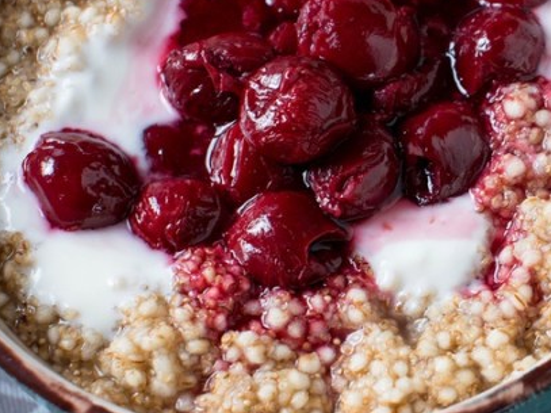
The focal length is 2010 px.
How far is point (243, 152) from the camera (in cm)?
35.3
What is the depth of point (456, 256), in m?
0.346
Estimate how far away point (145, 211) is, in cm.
34.9
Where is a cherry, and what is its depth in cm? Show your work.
Pixel: (286, 240)
Edges: (229, 229), (344, 251)
Size in pixels = √((344 − 229)² + (251 − 229)²) = 117 px
Actual size ≈ 2.0 cm
Distance from the camera = focal length × actual size / size in pixels = 2010 × 2.0 / 117 = 34.4 cm
